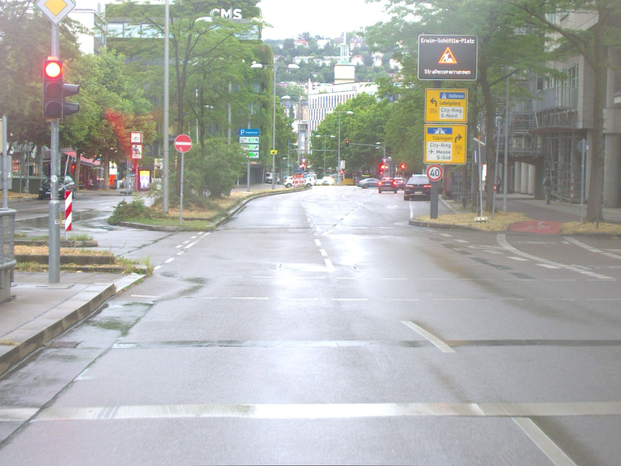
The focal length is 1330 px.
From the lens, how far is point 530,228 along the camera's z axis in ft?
141

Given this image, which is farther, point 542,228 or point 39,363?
point 542,228

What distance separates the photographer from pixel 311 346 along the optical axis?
501 inches

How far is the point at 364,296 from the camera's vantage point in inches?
737

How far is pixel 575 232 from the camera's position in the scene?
1590 inches

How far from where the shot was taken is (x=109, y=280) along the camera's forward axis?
20.4 metres

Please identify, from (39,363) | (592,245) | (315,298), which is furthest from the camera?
(592,245)

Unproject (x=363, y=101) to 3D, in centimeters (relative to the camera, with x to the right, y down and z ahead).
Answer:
(192, -468, 4771)

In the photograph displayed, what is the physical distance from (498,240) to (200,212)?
16254mm

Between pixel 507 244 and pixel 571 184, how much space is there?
153 feet

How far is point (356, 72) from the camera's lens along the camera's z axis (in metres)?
47.5

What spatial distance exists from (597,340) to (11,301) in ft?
21.9

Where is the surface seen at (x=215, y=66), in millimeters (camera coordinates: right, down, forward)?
(-4490, -7830, 62998)

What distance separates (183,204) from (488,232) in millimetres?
17214

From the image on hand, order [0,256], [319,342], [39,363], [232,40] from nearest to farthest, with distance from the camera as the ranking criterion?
[39,363], [319,342], [0,256], [232,40]

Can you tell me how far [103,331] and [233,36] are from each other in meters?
41.0

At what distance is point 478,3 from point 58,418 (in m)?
35.6

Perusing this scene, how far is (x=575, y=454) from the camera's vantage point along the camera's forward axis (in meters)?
7.70

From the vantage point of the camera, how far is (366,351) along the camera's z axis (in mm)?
12501

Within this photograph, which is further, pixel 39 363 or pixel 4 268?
pixel 4 268

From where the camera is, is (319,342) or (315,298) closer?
(319,342)

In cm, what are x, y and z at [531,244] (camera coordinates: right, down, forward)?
(577, 30, 3488)

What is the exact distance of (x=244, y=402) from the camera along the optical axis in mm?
9517
